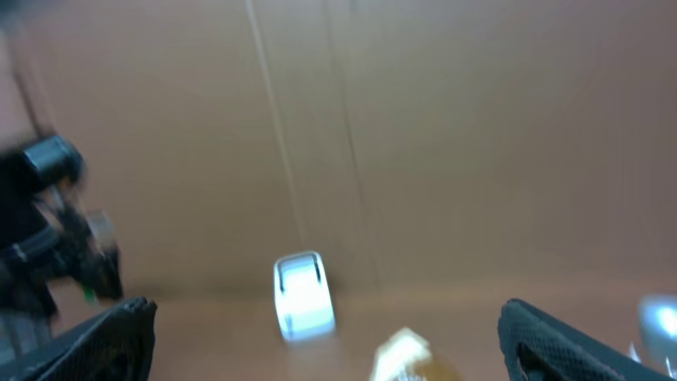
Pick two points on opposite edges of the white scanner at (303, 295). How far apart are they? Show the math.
True size ≈ 8.8 cm
Endpoints: (275, 302), (328, 290)
Size in the image = sqrt((328 - 275)^2 + (302 - 290)^2) = 54 px
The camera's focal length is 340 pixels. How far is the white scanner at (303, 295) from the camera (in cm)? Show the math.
Distance = focal length * true size / size in the image = 340 * 8.8 / 54 = 55.4 cm
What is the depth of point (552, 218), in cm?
55.3
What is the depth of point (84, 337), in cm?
6.8
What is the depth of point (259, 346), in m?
0.542
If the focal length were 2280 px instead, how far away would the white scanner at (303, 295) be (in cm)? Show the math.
Distance = focal length * true size / size in the image = 2280 * 8.8 / 54 = 371.6 cm
